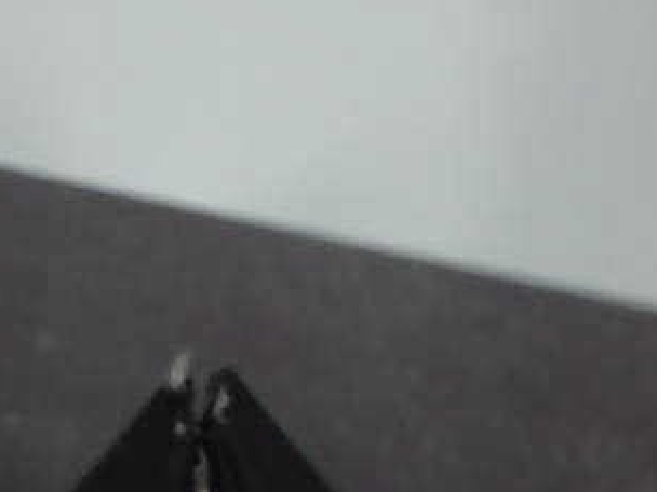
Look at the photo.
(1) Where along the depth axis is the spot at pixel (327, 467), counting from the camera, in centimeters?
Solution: 61 centimeters
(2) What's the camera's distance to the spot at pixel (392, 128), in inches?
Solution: 31 inches
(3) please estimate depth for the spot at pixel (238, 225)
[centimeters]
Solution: 80 centimeters
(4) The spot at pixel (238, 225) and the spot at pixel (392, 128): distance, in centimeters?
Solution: 15 centimeters
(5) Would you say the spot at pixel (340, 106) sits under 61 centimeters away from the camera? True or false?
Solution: false
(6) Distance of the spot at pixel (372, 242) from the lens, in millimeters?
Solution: 853 millimeters
